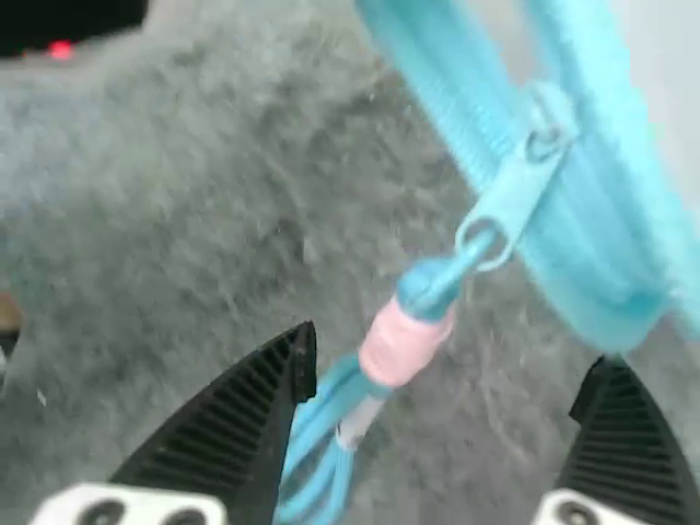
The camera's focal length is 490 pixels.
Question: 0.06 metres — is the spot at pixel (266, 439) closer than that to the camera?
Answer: no

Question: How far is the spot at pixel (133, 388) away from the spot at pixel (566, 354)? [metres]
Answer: about 0.160 metres

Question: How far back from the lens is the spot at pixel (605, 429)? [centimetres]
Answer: about 9.4 centimetres

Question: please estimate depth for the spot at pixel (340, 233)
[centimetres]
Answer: about 18.5 centimetres

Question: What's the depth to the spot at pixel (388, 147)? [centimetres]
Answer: about 18.9 centimetres

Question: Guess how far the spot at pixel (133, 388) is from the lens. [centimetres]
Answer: about 17.6 centimetres

